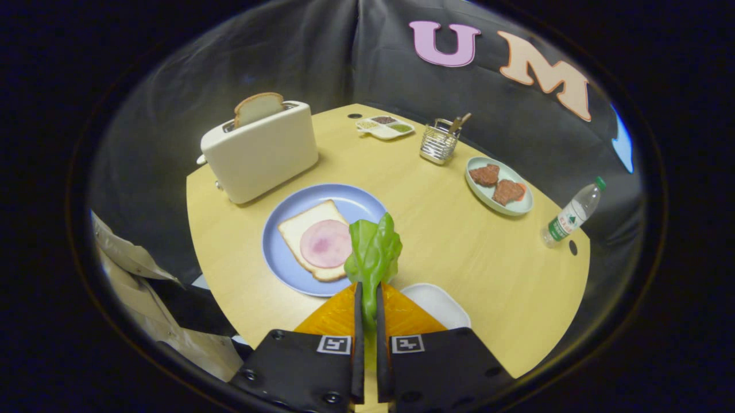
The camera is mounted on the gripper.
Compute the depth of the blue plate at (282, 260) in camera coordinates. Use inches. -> approximately 9.7 inches
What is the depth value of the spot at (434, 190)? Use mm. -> approximately 391 millimetres
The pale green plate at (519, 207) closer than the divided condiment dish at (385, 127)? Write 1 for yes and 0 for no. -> 1
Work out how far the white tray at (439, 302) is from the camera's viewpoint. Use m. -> approximately 0.229 metres
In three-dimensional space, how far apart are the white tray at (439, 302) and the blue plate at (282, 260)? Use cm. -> approximately 23.9 centimetres
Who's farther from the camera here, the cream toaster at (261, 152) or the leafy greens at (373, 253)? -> the cream toaster
